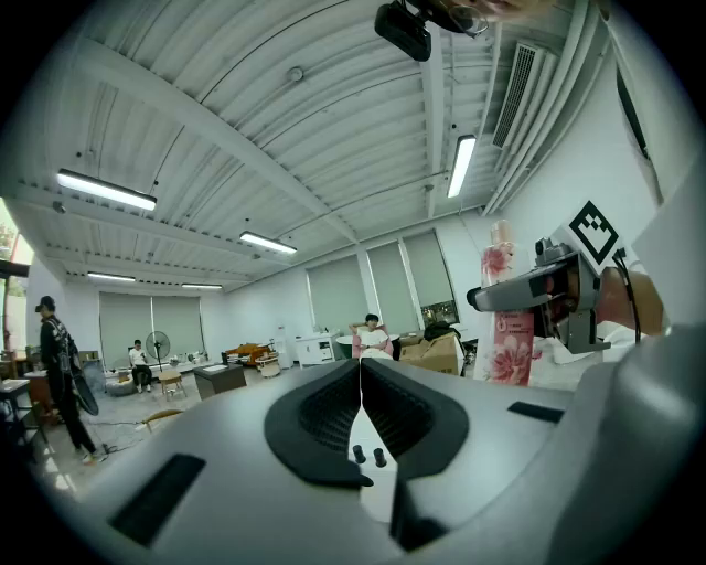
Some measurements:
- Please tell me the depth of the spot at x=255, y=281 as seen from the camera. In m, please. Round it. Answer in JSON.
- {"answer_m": 5.0}
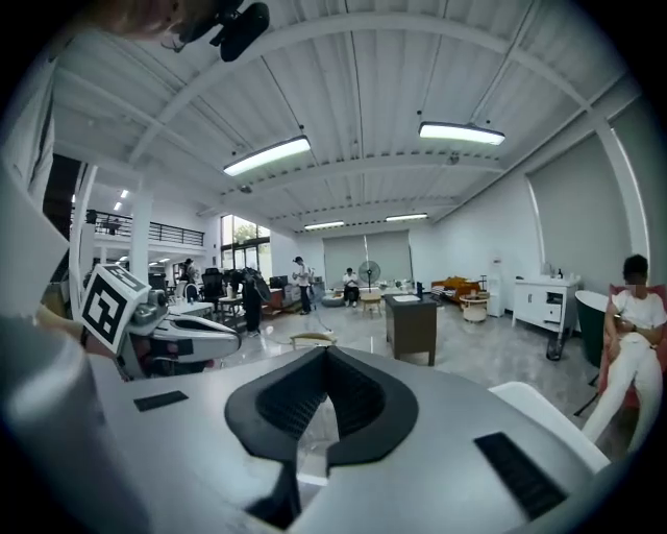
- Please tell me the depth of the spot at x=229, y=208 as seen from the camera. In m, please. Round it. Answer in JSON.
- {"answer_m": 3.1}
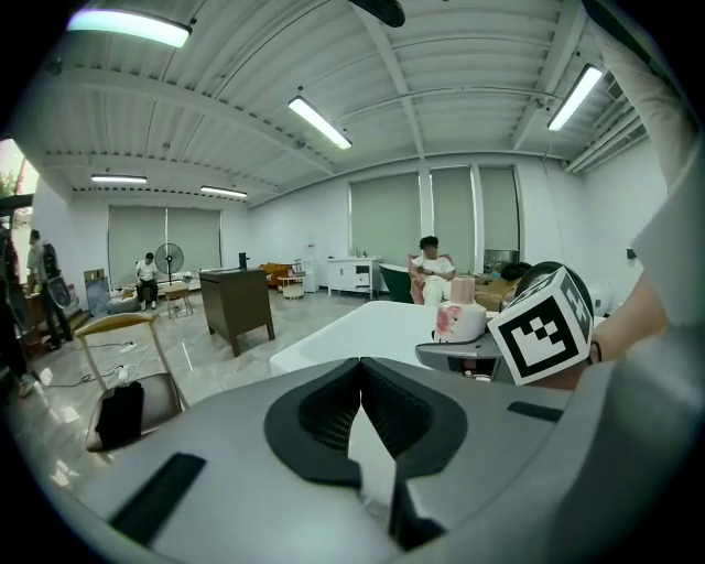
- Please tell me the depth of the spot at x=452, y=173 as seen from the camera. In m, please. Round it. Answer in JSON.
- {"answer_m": 2.6}
